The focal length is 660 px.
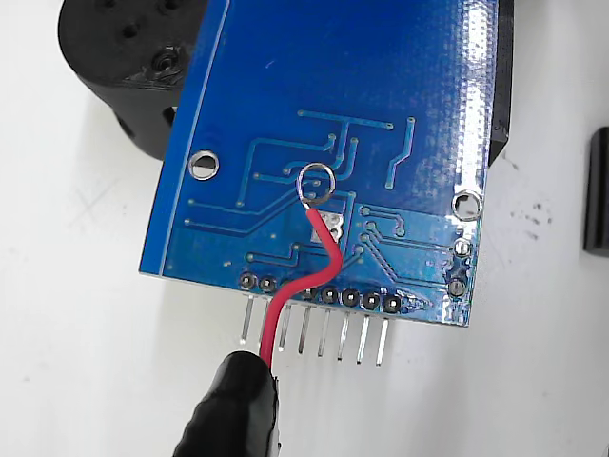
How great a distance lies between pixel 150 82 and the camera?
0.190 meters

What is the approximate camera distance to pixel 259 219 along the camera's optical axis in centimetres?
17.3

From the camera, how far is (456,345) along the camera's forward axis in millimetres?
243

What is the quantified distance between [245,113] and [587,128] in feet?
0.522

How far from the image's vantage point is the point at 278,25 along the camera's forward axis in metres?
0.186

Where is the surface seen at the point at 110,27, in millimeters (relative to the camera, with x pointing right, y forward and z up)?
(-69, 195, 67)

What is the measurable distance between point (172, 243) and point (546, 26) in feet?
0.658

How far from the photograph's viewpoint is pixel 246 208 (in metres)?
0.174

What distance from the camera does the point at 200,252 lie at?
0.171m

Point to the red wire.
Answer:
(336, 258)

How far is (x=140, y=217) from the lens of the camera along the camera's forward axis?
0.853 ft

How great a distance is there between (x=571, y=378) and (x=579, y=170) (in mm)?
87

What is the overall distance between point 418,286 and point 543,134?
0.128m

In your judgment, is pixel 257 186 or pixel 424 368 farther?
pixel 424 368

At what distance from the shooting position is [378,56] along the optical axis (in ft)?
0.599

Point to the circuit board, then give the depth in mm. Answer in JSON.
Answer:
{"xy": [381, 77], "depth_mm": 181}

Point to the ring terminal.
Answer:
(316, 184)

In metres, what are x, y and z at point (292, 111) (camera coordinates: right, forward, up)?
(-0.008, 0.179, 0.033)
